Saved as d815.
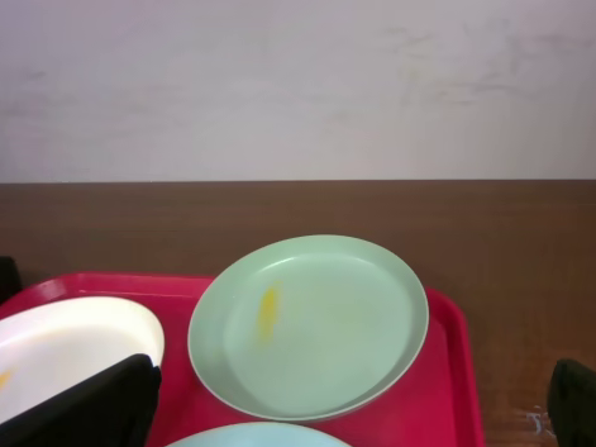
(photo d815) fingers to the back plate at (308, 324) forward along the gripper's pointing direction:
8.1 in
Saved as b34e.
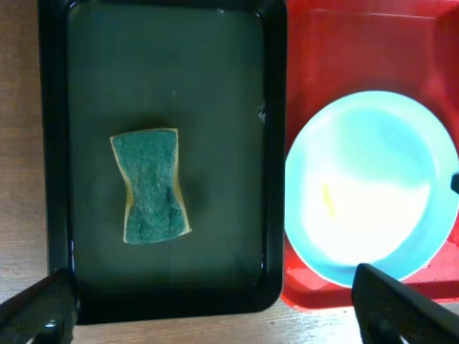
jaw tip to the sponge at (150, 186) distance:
6.6 in
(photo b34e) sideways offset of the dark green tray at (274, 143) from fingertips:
Right by 2.0 in
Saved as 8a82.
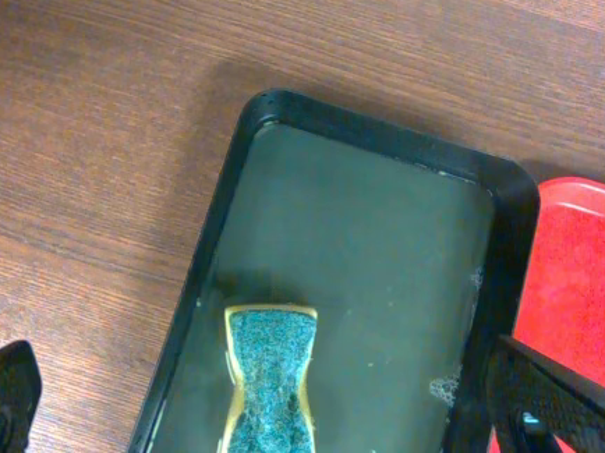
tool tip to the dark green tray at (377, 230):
8.7 in
